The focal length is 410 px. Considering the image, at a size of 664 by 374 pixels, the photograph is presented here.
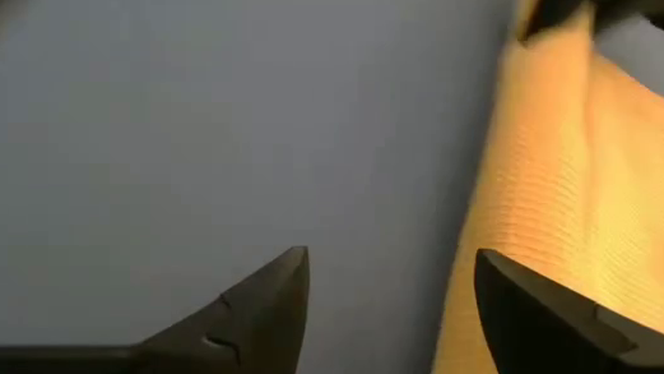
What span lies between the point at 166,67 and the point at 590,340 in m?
0.159

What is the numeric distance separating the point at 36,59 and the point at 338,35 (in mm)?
120

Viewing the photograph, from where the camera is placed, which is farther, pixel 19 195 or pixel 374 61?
pixel 374 61

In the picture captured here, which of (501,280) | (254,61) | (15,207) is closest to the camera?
(501,280)

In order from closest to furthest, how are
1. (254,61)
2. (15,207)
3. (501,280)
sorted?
(501,280) < (15,207) < (254,61)

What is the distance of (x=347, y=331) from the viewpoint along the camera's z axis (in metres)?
0.141

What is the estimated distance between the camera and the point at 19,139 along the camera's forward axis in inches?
5.23

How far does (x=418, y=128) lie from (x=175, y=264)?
0.391 feet

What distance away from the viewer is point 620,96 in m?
0.252

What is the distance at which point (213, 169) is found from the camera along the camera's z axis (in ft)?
0.491

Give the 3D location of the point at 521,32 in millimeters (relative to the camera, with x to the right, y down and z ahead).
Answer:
(100, -81, 211)

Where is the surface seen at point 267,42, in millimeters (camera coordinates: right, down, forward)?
(-28, -63, 181)

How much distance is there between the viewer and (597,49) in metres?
0.279

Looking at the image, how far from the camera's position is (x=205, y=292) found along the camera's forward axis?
132 millimetres

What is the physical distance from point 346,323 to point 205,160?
0.250 ft

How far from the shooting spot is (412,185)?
17.6 centimetres

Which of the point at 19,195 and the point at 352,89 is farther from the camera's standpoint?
the point at 352,89

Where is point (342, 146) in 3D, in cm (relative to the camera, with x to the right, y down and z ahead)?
(0.5, -1.7, 17.2)

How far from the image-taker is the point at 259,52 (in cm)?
17.8

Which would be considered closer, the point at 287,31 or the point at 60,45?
the point at 60,45

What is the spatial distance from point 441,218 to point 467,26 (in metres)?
0.129

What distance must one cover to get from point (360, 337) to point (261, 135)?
83 mm

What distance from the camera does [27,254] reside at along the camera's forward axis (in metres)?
0.121
